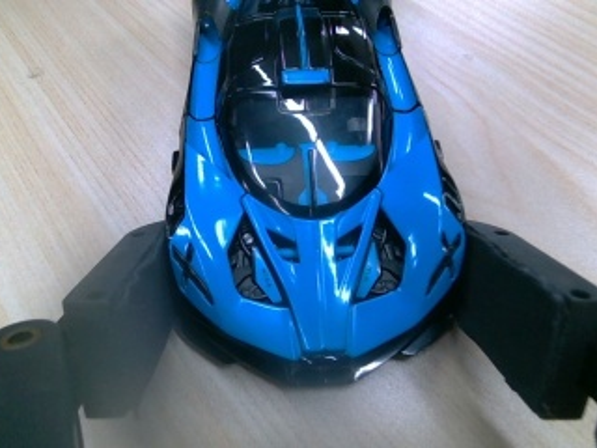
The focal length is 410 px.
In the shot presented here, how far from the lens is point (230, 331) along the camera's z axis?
0.07 meters

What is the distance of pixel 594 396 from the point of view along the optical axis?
0.209ft

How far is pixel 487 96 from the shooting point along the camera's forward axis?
0.14 metres

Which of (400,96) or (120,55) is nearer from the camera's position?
(400,96)

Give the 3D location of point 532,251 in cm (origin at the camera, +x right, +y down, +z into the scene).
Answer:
(4.3, 0.5, 7.6)

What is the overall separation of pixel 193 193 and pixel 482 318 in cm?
6.2

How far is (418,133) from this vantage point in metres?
0.09

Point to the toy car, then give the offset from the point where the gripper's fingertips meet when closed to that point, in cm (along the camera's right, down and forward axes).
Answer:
(312, 187), offset (0.0, -1.6, -2.9)

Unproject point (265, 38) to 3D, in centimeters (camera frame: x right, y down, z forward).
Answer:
(-0.8, -4.3, 9.4)

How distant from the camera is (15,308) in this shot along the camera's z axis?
0.332 ft

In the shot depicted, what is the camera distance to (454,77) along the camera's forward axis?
0.490 feet

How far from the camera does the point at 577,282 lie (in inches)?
2.58

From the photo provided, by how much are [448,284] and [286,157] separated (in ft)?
0.14

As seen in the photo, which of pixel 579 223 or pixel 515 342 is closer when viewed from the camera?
pixel 515 342

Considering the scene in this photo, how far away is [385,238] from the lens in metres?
0.08

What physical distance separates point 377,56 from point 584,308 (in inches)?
2.78

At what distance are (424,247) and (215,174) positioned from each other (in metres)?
0.04

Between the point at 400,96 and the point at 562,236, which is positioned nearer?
the point at 400,96
